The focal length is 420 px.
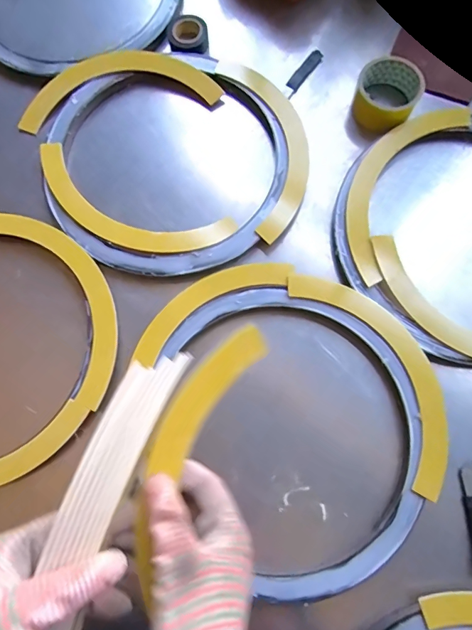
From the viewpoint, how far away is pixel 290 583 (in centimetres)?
44.2

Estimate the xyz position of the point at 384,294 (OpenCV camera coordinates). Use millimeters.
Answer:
(181, -25, 517)

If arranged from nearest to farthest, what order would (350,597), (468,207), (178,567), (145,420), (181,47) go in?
(178,567) → (145,420) → (350,597) → (468,207) → (181,47)

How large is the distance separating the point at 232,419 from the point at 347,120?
44.7cm

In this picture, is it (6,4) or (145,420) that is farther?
(6,4)

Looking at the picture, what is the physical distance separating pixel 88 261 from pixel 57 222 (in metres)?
0.08

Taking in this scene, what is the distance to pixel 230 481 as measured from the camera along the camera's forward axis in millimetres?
475

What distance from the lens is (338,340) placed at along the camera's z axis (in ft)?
1.69

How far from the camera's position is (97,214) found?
1.790 feet

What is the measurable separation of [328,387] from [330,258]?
0.17 m

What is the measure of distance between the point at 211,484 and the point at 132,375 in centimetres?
9.8

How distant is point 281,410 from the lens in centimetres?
49.9

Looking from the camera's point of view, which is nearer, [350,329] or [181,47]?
[350,329]

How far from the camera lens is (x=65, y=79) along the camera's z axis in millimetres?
603

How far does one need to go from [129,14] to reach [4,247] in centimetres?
39.8

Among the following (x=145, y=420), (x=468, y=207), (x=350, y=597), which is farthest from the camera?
(x=468, y=207)

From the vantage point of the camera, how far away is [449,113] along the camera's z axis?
0.58 meters

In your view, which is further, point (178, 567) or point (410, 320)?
point (410, 320)

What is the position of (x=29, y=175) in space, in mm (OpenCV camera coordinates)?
(-276, -185, 567)

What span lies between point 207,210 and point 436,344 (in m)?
0.33

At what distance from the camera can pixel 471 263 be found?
55.8cm

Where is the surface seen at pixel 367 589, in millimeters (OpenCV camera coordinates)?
(142, 296, 458)

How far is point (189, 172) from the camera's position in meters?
0.59
